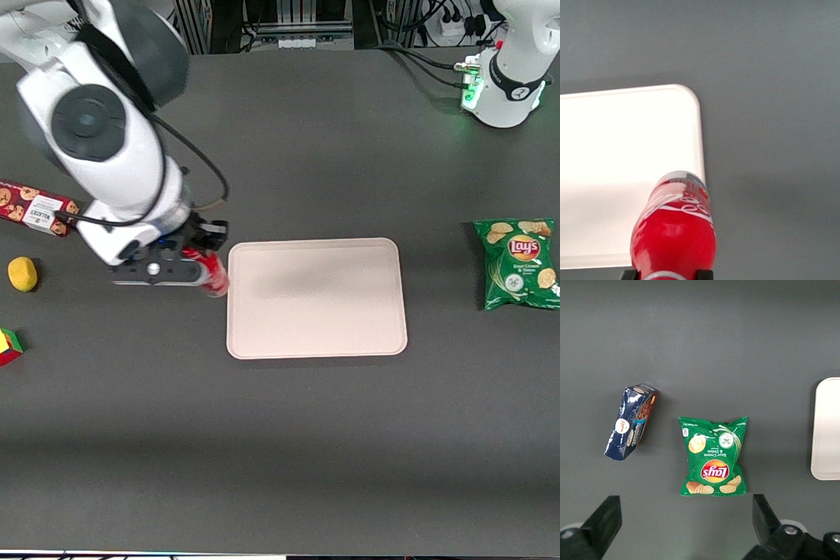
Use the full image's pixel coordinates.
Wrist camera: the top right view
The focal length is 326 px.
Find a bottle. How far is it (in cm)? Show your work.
Position in the image: (671, 236)
Endpoints: (633, 266), (711, 268)
Size in pixels = √((711 − 633)² + (268 − 266)²) = 78 px
Physical size ≈ 4.0 cm
Depth = focal length × physical size / size in pixels = 326 × 4.0 / 78 = 16.7 cm
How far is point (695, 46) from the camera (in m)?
0.442
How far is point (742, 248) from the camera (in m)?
0.508
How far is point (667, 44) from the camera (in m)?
0.443
